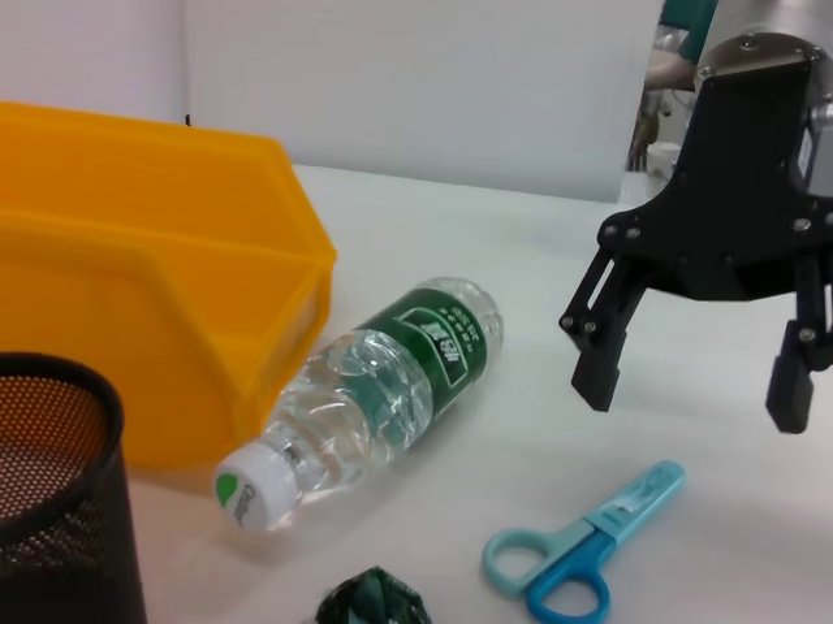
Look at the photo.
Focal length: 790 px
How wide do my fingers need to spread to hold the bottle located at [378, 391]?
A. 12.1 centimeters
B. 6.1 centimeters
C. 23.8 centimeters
B.
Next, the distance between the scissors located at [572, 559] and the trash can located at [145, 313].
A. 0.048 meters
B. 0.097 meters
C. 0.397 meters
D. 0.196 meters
D.
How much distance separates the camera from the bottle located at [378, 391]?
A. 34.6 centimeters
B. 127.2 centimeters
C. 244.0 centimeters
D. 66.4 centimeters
A.
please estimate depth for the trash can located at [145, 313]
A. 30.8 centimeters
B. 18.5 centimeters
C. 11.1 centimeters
A.
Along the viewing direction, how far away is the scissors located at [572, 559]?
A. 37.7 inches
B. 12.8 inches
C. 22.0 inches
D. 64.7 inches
B.
